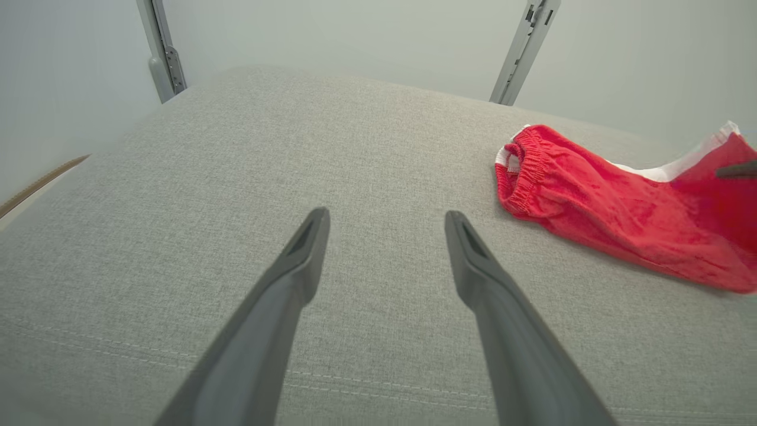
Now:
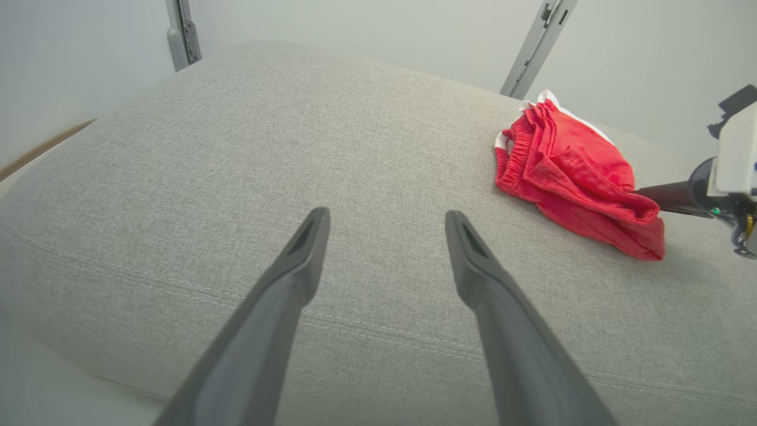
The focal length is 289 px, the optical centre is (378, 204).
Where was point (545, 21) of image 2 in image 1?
[531, 22]
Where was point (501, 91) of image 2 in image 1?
[492, 95]
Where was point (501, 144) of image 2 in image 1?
[502, 160]
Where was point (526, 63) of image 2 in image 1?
[516, 62]
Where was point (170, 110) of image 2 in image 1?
[147, 154]
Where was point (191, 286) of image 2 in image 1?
[176, 355]
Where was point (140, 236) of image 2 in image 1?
[118, 304]
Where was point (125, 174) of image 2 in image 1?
[100, 234]
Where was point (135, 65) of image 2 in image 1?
[117, 98]
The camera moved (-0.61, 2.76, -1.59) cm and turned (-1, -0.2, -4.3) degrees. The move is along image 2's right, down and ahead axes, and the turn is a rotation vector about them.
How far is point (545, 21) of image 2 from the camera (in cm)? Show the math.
In image 1: (531, 22)
Lens distortion: small
Without the rotation = (531, 22) rotated by (1, 0.2, 4.3) degrees = (548, 27)
Parallax in y = 27 − 21 = 6 px, too small to triangulate
Depth by eye ≈ 73.6 cm
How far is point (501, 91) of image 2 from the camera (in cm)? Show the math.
In image 1: (492, 95)
Lens distortion: small
Without the rotation = (492, 95) rotated by (1, 0.2, 4.3) degrees = (502, 98)
Parallax in y = 98 − 91 = 7 px, too small to triangulate
Depth by eye ≈ 87.1 cm
